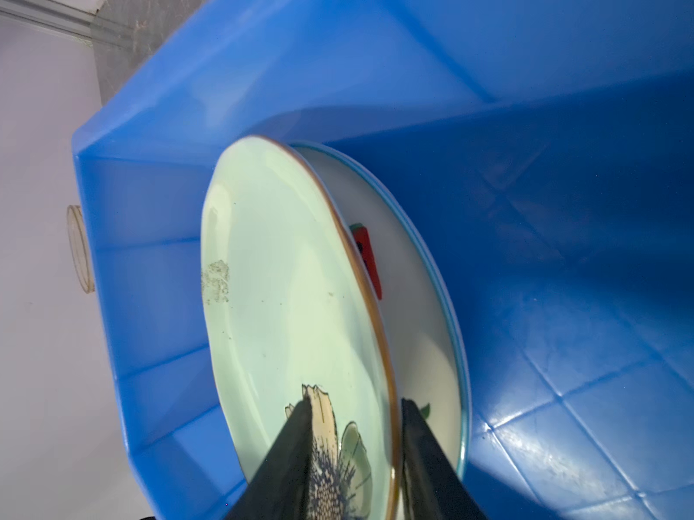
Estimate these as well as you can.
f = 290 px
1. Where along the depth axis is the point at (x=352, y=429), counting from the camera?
Approximately 10.4 centimeters
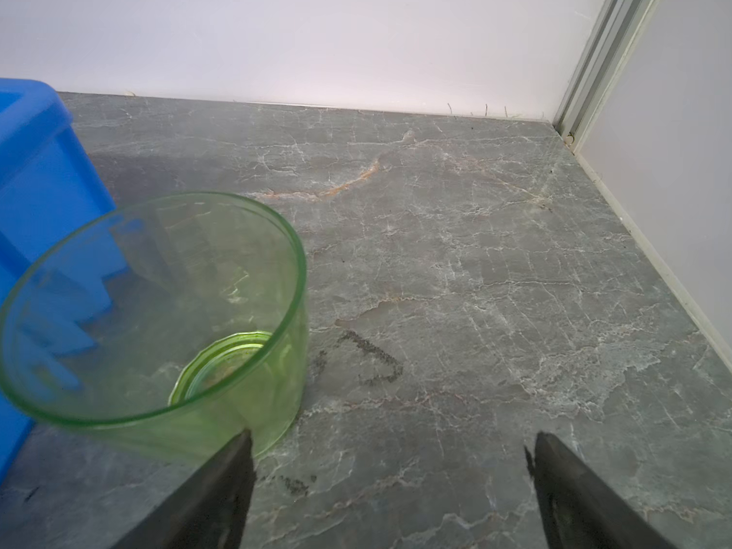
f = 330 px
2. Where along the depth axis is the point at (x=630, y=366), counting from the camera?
Approximately 18.9 centimeters
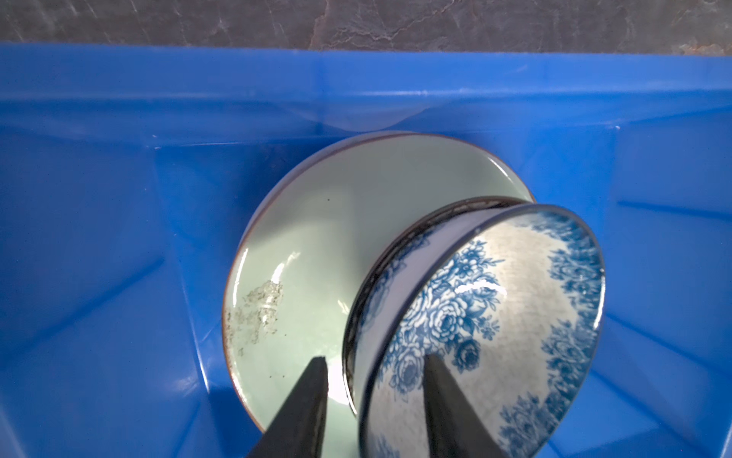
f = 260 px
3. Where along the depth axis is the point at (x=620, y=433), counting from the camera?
Approximately 19.7 centimeters
